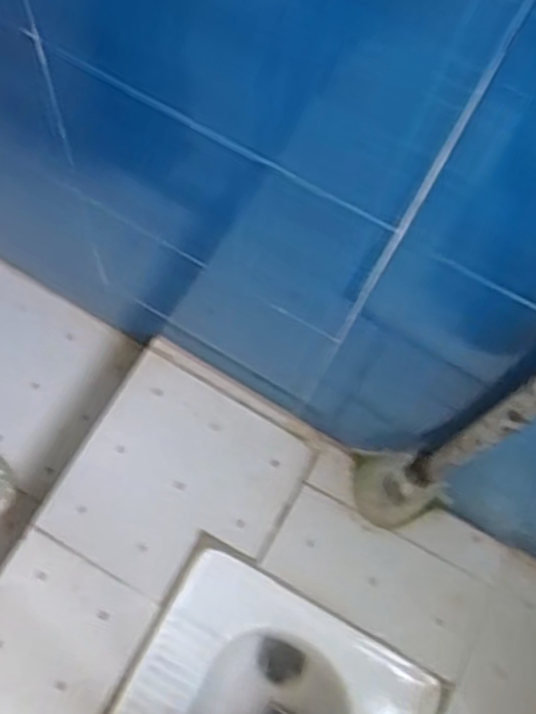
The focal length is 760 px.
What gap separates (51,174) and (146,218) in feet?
0.406

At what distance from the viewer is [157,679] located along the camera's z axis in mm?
1043

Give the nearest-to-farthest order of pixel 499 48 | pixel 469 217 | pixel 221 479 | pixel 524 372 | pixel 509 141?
pixel 499 48
pixel 509 141
pixel 469 217
pixel 524 372
pixel 221 479

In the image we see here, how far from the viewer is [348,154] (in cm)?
53.4

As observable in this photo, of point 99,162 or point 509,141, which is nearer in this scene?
point 509,141

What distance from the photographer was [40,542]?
1060 millimetres

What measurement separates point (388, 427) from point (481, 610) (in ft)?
0.972

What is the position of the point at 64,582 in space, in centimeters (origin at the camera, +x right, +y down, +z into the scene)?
(-28.4, 31.1, 105.3)

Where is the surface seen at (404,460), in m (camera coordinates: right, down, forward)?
(0.178, 0.136, 1.033)

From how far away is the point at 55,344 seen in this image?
1.291 metres

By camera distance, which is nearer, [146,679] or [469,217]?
[469,217]

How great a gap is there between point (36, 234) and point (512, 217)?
73.2 centimetres

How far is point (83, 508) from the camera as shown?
1094 mm

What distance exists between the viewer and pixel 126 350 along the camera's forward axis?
1291mm

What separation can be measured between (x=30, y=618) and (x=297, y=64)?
0.852m

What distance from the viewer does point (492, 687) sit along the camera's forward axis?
1103mm

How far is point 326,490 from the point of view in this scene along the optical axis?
3.790 ft

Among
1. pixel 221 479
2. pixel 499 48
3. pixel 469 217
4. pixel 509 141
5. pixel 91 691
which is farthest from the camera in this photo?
pixel 221 479

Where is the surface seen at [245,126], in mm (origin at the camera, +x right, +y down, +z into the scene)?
(-18, -174, 563)

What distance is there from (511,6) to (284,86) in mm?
177

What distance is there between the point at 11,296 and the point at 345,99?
0.962 meters

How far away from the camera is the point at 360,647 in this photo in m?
1.087

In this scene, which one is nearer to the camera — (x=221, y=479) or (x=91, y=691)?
(x=91, y=691)
